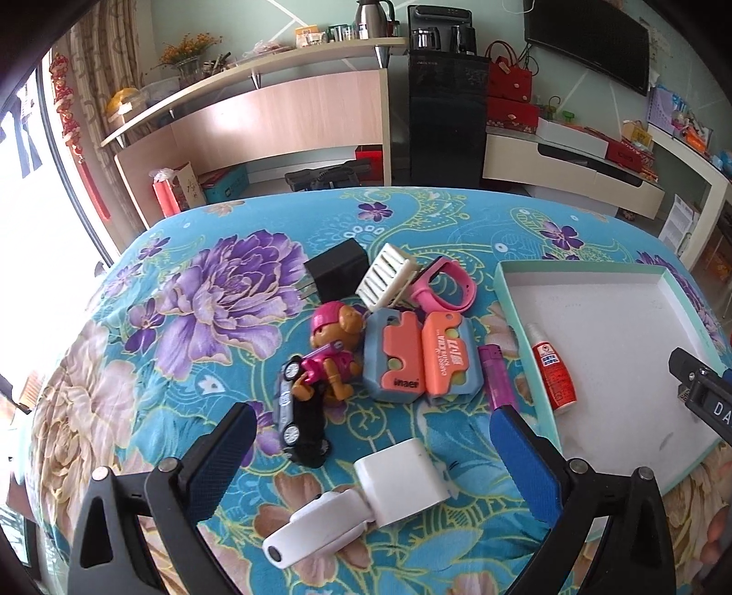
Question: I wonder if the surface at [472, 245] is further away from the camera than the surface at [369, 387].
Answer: yes

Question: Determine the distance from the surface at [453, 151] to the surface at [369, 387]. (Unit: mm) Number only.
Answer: 1196

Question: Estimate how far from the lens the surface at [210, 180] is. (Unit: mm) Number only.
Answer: 1207

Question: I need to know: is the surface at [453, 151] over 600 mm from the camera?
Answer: yes

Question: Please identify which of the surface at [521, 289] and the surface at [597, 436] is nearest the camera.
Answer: surface at [597, 436]

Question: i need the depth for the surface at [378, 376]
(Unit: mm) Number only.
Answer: 176

